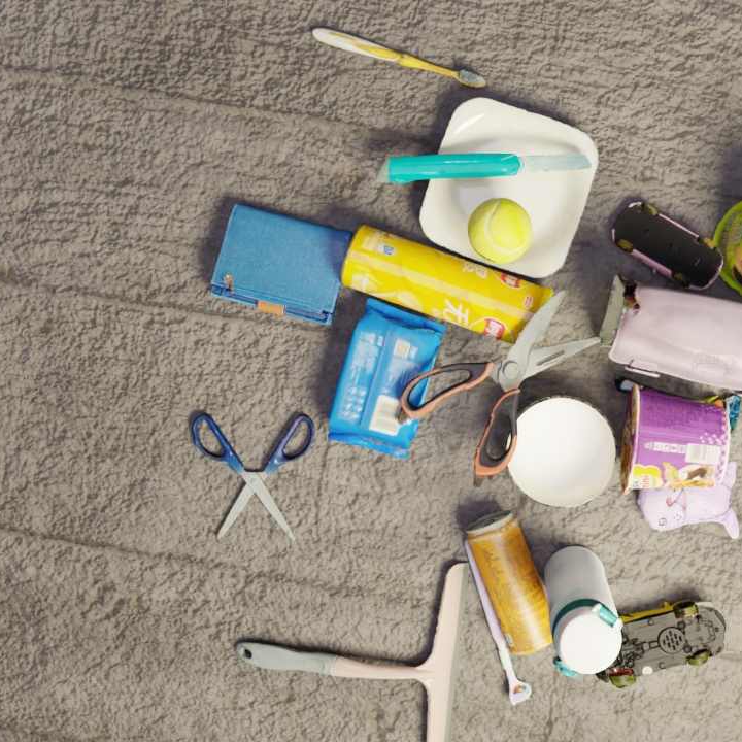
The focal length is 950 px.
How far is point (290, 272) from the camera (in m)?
0.986
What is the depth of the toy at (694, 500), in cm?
101.3
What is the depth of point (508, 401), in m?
0.950
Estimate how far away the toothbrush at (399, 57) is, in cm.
99.7
